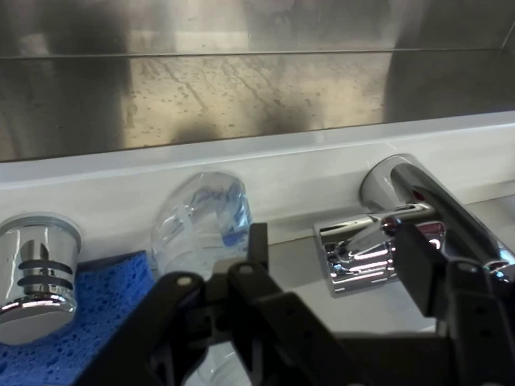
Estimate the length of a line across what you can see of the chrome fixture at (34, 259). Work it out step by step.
True size ~ 6.7 cm
Endpoints: (28, 342), (38, 213)
Size in the image = sqrt((38 - 28)**2 + (342 - 213)**2) = 129 px
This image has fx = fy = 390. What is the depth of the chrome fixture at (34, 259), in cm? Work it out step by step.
Depth = focal length * true size / size in the image = 390 * 6.7 / 129 = 20.3 cm
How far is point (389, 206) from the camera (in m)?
0.29
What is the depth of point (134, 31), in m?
0.33
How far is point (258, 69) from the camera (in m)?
0.35
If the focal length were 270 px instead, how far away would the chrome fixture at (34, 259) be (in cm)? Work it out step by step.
Depth = focal length * true size / size in the image = 270 * 6.7 / 129 = 14.0 cm
